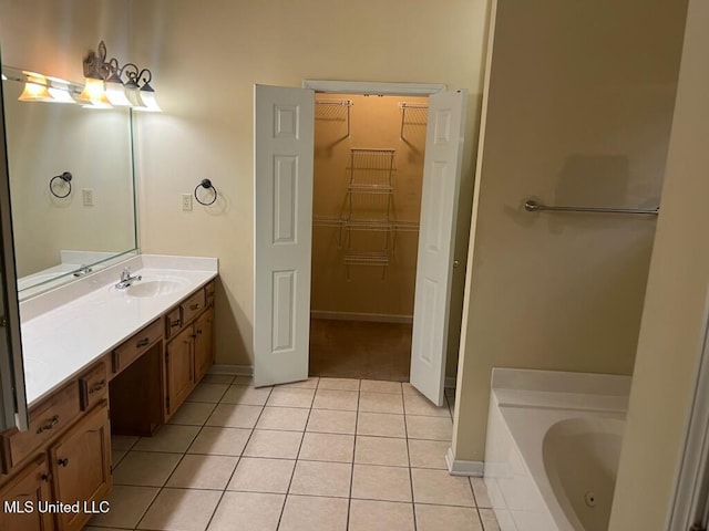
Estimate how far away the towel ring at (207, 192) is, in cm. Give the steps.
Edge pixels: (206, 178), (206, 206)
Physical span ≈ 19.9 cm
Span in pixels = 206 - 178 = 28 px
Focal length ≈ 510 px
Distance = focal length * physical span / span in pixels = 510 * 19.9 / 28 = 362.5 cm
